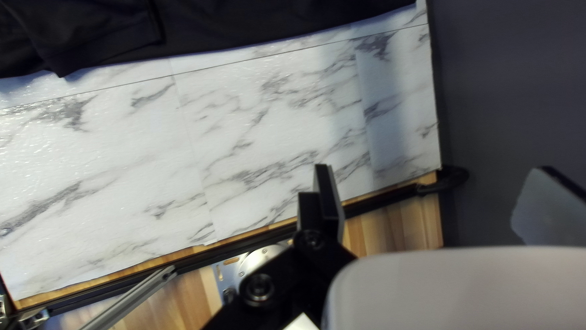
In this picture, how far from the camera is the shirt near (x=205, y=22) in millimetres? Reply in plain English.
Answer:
Approximately 511 mm.
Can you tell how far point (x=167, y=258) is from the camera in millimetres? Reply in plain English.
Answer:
It's 555 mm away.
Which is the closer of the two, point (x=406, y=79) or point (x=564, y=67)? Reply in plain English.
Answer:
Point (x=564, y=67) is the nearer one.
